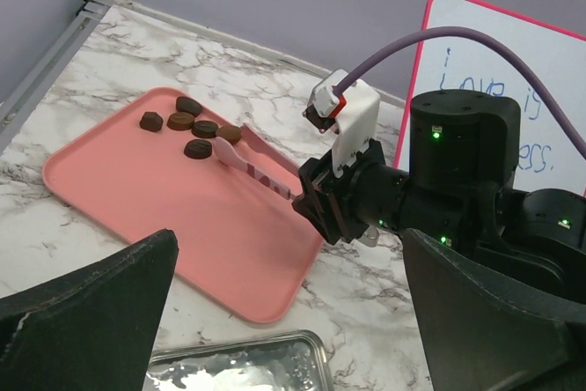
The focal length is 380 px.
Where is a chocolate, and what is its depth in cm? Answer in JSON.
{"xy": [198, 149], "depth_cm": 48.7}
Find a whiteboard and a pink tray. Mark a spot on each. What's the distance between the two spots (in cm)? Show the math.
Whiteboard: pixel (579, 66), depth ≈ 60.3 cm
Pink tray: pixel (120, 173), depth ≈ 44.1 cm
Gap across the image ≈ 67.7 cm
Depth gap = 60.3 − 44.1 = 16.2 cm
Straight-line distance = √(gap across the image² + depth gap²) = √(67.7² + 16.2²) = 69.6 cm
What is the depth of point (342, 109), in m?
0.299
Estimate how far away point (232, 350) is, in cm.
37.5
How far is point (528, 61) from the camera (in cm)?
56.6
